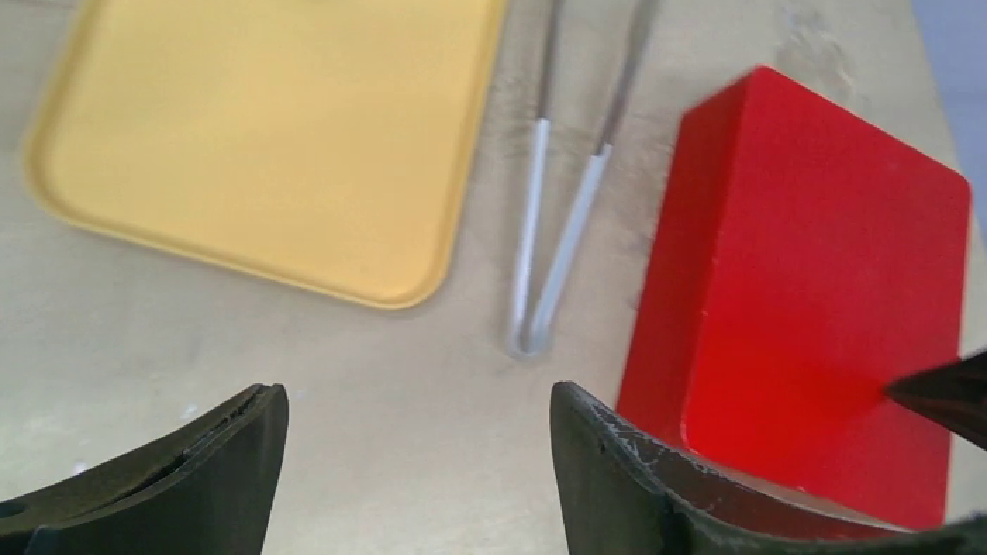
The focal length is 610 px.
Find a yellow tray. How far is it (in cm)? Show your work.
Location: (254, 137)
Opposite edges: (68, 45), (475, 135)
Span in pixels = √((475 - 68)² + (135 - 45)²) = 417 px
True span ≈ 22.5 cm
Distance = focal length × true span / span in pixels = 610 × 22.5 / 417 = 32.9 cm
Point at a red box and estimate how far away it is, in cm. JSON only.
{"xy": [801, 292], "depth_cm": 35.5}
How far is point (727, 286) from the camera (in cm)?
34.0
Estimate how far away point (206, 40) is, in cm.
33.6
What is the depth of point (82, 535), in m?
0.064
